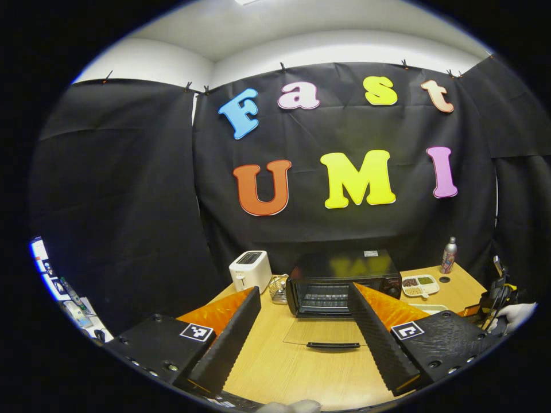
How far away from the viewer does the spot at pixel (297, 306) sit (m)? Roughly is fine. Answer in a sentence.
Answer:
The estimated depth of the spot at pixel (297, 306) from the camera is 0.49 meters.
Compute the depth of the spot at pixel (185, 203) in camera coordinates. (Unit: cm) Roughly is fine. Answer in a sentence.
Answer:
The spot at pixel (185, 203) lies at roughly 90 centimeters from the camera.
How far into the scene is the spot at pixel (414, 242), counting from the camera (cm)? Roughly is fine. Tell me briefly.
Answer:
The spot at pixel (414, 242) sits 68 centimeters from the camera.
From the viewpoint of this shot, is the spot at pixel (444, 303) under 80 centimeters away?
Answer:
yes
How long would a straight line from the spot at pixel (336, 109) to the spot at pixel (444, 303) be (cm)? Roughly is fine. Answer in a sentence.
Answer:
The actual distance between the spot at pixel (336, 109) and the spot at pixel (444, 303) is close to 107 centimeters.
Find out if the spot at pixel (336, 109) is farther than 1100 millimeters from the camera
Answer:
no
